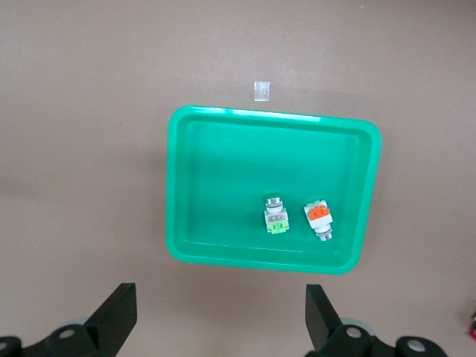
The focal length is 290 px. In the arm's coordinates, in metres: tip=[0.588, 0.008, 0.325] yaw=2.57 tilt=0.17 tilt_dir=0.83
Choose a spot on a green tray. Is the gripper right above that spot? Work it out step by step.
Green tray: pixel (230, 156)
Where the gripper would land: (239, 168)
Gap right in the image ≈ -0.015 m
Gap up in the image ≈ 0.020 m
Image right, in the arm's axes = (cos(yaw), sin(yaw)) = (cos(2.57), sin(2.57)) = (-0.841, 0.541)
Image up, in the arm's axes = (-sin(yaw), cos(yaw)) = (-0.541, -0.841)
Move = gap right × image right + gap up × image up = -0.015 × (-0.841, 0.541) + 0.020 × (-0.541, -0.841) = (0.002, -0.025) m
Goal = tip + move = (0.588, 0.008) + (0.002, -0.025) = (0.590, -0.017) m
Distance to move = √(0.002² + (-0.025)²) = 0.025 m
Lined up (within 0.02 m)? 0.025 ≥ 0.02, so no
